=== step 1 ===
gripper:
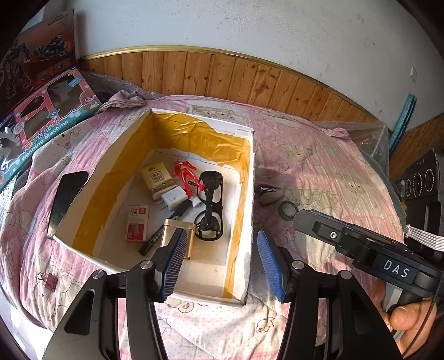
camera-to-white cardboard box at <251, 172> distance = 241 mm
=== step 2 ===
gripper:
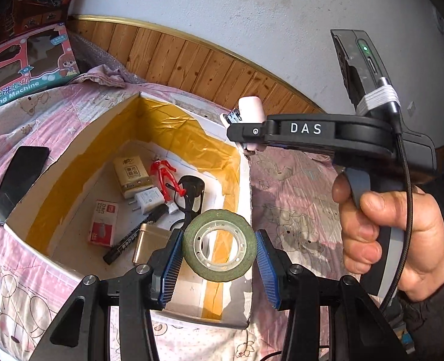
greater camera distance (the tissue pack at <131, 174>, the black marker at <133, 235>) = The tissue pack
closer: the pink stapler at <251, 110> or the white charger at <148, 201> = The pink stapler
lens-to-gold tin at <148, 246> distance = 196 mm
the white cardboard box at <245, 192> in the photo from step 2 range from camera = 241 mm
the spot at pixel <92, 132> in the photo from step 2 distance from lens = 197 mm
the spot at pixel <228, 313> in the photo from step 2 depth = 148 mm
